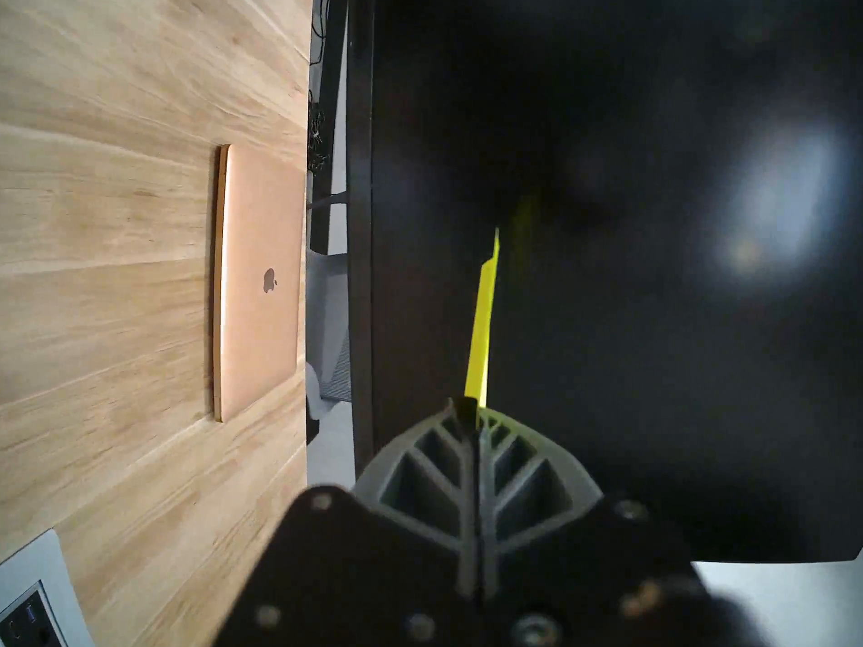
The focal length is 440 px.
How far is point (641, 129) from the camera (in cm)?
20.4
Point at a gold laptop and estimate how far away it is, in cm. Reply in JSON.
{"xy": [259, 189], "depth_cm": 50.0}
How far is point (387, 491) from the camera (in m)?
0.08
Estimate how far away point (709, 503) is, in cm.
25.5
